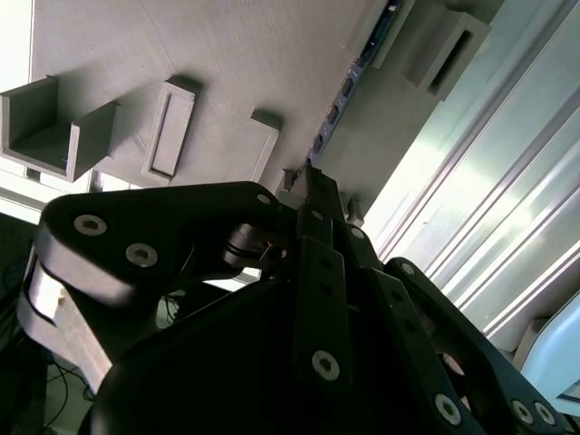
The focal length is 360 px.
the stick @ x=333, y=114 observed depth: 18 cm.
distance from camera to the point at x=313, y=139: 21 cm.
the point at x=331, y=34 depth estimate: 18 cm.
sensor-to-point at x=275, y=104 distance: 20 cm.
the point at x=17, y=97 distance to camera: 17 cm.
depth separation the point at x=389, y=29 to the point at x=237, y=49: 3 cm.
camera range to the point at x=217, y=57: 18 cm.
